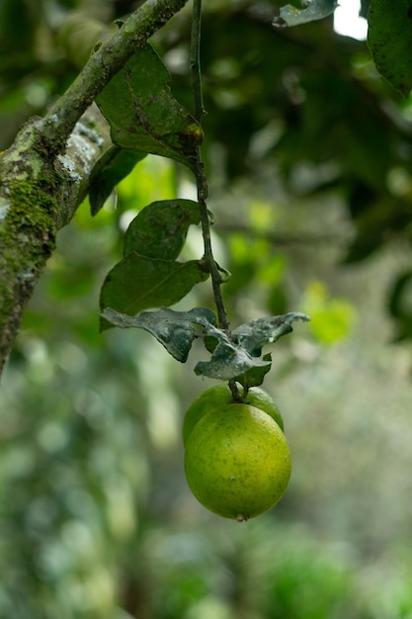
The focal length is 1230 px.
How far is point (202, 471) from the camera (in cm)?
68.1
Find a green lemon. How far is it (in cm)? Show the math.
Position in the image: (237, 462)
Edges: (229, 404), (245, 519)
Size in pixels = sqrt((245 - 229)^2 + (519 - 404)^2) = 116 px
Actual size ≈ 6.4 cm
Distance from the camera = focal length * actual size / size in pixels = 1230 * 6.4 / 116 = 67.9 cm
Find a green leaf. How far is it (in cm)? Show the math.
Position in the image: (148, 111)
Edges: (122, 69), (189, 166)
Size in pixels = sqrt((189 - 122)^2 + (166 - 69)^2) = 118 px
Actual size ≈ 6.7 cm
Distance from the camera = focal length * actual size / size in pixels = 1230 * 6.7 / 118 = 69.8 cm
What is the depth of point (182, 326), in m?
0.69
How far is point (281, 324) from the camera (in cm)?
69.0
